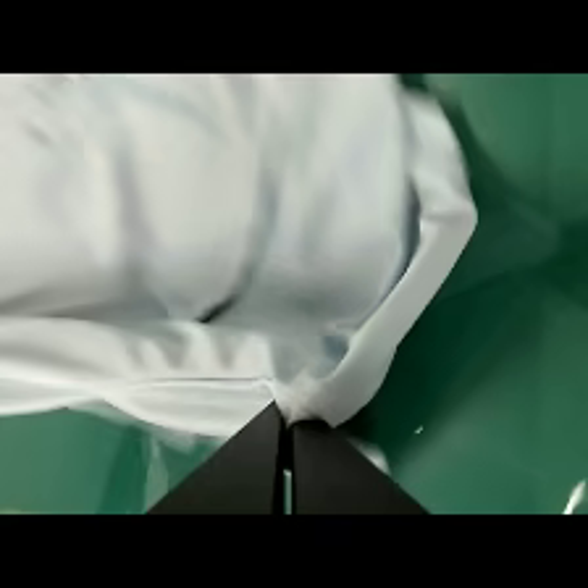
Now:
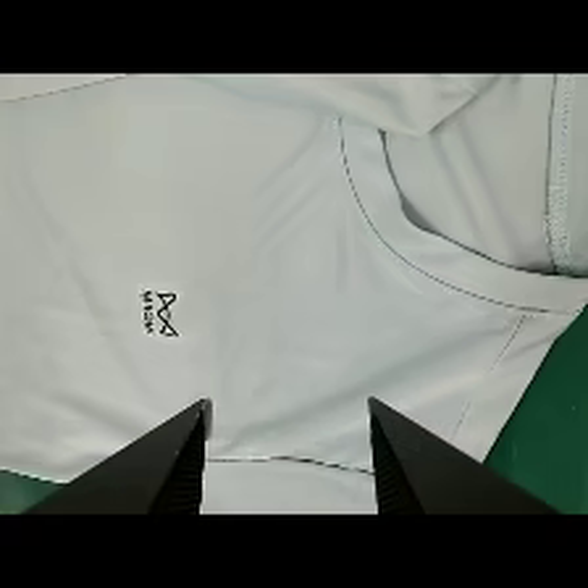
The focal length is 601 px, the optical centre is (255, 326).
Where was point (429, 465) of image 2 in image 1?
on the gripper
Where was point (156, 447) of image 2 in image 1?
on the gripper
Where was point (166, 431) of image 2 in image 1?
on the gripper
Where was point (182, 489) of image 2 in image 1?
on the gripper
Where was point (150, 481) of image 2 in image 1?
on the gripper
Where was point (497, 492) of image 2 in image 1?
on the gripper
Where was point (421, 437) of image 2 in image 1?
on the gripper
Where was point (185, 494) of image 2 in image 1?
on the gripper
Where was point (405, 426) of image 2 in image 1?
on the gripper
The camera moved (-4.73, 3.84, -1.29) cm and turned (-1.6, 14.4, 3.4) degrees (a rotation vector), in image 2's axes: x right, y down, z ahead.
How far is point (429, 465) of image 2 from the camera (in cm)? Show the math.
Same point in image 1: it moves with the camera, so can't triangulate
Depth by eye ≈ 12.1 cm
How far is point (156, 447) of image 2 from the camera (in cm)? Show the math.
Same point in image 1: it moves with the camera, so can't triangulate
Depth by eye ≈ 13.3 cm
